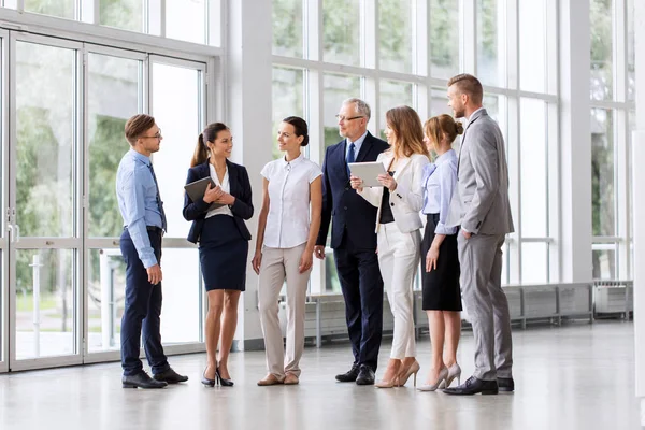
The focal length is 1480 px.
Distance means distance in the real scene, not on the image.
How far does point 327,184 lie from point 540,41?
422 inches

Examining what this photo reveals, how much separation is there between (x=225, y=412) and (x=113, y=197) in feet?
15.9

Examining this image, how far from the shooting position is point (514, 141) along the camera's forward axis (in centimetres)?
1888

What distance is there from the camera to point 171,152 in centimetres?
1301

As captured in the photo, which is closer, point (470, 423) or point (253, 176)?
point (470, 423)

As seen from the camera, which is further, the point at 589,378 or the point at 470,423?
the point at 589,378

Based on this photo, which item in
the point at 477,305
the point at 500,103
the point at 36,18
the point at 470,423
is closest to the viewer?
the point at 470,423

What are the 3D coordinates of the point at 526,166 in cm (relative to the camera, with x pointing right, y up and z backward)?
(265, 64, -1935)

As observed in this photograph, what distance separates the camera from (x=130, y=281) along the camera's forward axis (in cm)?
891

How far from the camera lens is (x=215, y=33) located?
1338cm

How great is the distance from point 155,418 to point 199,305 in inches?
233

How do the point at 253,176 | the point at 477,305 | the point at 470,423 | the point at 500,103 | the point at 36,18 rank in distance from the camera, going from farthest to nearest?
the point at 500,103
the point at 253,176
the point at 36,18
the point at 477,305
the point at 470,423

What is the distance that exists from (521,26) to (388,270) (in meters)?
11.4

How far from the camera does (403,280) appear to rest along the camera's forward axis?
8.68 metres

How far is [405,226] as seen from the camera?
870 cm

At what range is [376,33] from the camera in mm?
15916

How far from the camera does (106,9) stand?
1211 cm

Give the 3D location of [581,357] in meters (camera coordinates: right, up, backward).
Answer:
(2.09, -1.15, -12.00)

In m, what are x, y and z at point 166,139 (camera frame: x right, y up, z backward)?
(-1.37, 0.66, -12.96)

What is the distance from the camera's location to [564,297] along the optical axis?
18994 millimetres

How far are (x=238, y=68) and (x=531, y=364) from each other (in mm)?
4045

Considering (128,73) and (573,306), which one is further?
(573,306)

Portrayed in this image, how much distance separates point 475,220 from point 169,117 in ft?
17.4
